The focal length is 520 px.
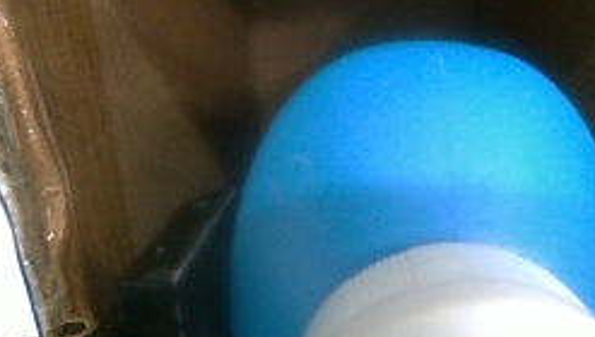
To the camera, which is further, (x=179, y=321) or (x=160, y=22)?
(x=160, y=22)

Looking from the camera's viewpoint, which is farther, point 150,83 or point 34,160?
point 150,83

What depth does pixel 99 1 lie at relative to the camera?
90 millimetres

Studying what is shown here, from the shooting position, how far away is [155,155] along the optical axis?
3.72 inches

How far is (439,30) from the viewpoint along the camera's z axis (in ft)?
0.711

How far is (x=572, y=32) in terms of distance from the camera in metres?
0.104

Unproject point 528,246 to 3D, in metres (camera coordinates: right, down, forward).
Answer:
(0.031, 0.010, 0.067)

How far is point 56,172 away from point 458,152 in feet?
0.177

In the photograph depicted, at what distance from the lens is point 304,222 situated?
7.3cm

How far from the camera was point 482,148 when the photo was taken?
2.71 inches

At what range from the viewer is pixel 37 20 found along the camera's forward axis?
0.238 ft

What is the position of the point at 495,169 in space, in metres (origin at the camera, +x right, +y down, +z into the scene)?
(0.026, 0.000, 0.068)

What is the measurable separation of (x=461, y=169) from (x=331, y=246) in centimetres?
2.0

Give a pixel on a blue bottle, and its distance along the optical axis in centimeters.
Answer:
(432,196), 6.7 centimeters

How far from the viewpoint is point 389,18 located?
0.716 feet

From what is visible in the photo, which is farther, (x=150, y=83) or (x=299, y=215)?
(x=150, y=83)

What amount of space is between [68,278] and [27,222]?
1.1cm
